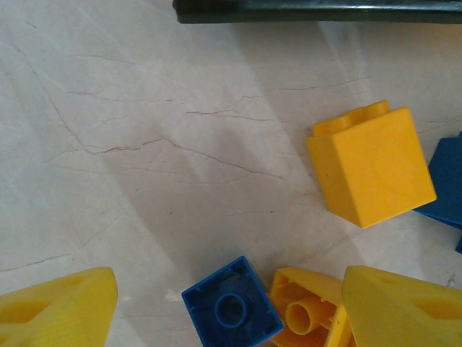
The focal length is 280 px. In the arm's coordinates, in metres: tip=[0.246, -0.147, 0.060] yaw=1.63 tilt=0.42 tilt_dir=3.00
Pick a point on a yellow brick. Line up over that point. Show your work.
Yellow brick: pixel (372, 165)
Where the gripper would land: (220, 243)
Error right in the picture ≈ 0.055 m
Error up in the picture ≈ 0.037 m
Picture right, in the arm's axes = (cos(yaw), sin(yaw)) = (cos(1.63), sin(1.63)) = (-0.059, 0.998)
Picture up, in the arm's axes = (-sin(yaw), cos(yaw)) = (-0.998, -0.059)
Move = error right × picture right + error up × picture up = 0.055 × (-0.059, 0.998) + 0.037 × (-0.998, -0.059) = (-0.040, 0.053) m
Goal = tip + move = (0.246, -0.147) + (-0.040, 0.053) = (0.206, -0.094) m
Length of the move = √((-0.040)² + 0.053²) = 0.066 m
Lined up before moving (within 0.02 m)? 0.066 ≥ 0.02, so no
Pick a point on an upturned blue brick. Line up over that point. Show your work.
Upturned blue brick: pixel (232, 309)
Where the gripper would land: (220, 243)
Error right in the picture ≈ 0.004 m
Error up in the picture ≈ -0.023 m
Picture right, in the arm's axes = (cos(yaw), sin(yaw)) = (cos(1.63), sin(1.63)) = (-0.059, 0.998)
Picture up, in the arm's axes = (-sin(yaw), cos(yaw)) = (-0.998, -0.059)
Move = error right × picture right + error up × picture up = 0.004 × (-0.059, 0.998) + (-0.023) × (-0.998, -0.059) = (0.023, 0.005) m
Goal = tip + move = (0.246, -0.147) + (0.023, 0.005) = (0.269, -0.142) m
Length of the move = √(0.023² + 0.005²) = 0.024 m
Lined up before moving (within 0.02 m)? 0.024 ≥ 0.02, so no
